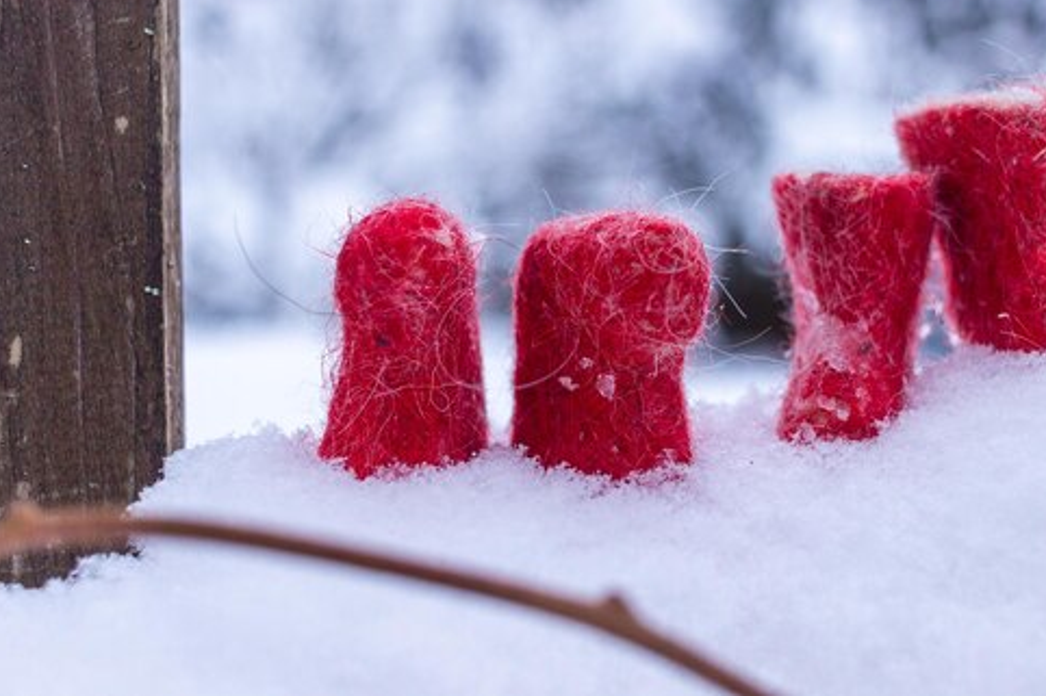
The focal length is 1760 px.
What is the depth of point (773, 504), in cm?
35.1
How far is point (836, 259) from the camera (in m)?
0.391
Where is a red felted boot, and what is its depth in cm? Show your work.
Pixel: (406, 343)
Endpoints: (402, 465), (411, 200)
Apparent size = √((411 − 402)² + (465 − 200)²) = 265 px
True size ≈ 5.5 cm
Depth = focal length × true size ÷ apparent size = 1760 × 5.5 ÷ 265 = 36.5 cm
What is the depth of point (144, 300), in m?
0.373
